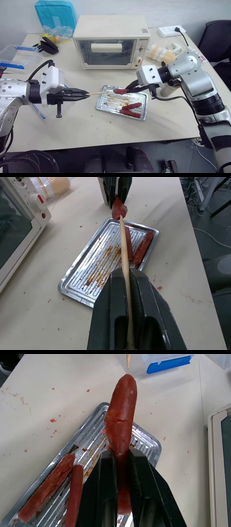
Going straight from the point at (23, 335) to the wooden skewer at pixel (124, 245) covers 9.5 inches.
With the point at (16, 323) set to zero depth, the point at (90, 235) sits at 3.9 inches.
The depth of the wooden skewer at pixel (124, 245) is 4.9 inches.
